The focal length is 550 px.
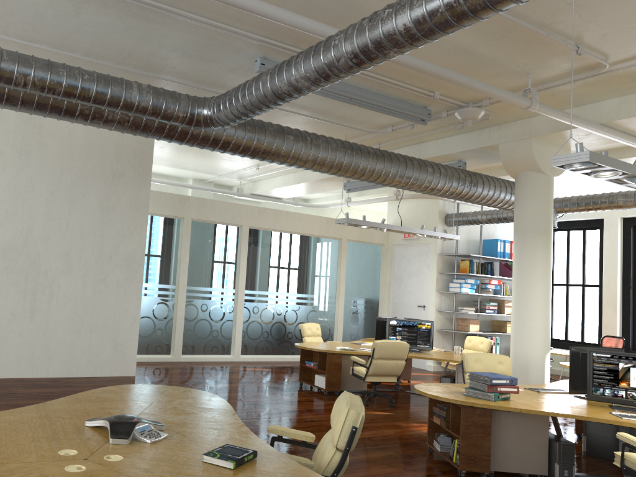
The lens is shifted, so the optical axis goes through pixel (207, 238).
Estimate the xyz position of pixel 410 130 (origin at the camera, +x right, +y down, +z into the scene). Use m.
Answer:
(3.35, -1.80, 9.12)

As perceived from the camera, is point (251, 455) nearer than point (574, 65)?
Yes

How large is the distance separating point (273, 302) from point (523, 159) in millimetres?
6180

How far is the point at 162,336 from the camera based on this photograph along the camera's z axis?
1145cm

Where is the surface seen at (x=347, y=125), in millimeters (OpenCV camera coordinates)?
(2286, -1847, 9025)

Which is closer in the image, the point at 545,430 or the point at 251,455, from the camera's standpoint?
the point at 251,455

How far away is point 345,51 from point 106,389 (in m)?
3.27

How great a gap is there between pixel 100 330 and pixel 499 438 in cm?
602

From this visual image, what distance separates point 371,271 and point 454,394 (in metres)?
8.93

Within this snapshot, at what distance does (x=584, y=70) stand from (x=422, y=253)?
760 cm

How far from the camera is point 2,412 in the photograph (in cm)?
359

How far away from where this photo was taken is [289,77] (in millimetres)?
4710

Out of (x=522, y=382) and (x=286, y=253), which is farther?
(x=286, y=253)

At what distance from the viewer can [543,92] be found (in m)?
7.10

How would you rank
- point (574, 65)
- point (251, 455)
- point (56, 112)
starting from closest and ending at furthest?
1. point (251, 455)
2. point (56, 112)
3. point (574, 65)

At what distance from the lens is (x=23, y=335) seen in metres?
8.60

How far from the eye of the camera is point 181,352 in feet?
37.9

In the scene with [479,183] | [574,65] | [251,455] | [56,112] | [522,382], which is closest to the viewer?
[251,455]

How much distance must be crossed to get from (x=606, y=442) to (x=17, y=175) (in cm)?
859

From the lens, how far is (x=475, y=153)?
916 centimetres

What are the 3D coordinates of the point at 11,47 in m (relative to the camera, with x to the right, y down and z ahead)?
(-2.47, -2.40, 6.91)

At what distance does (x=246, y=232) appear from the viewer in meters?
12.4

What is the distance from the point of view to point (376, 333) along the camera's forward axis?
9963 millimetres
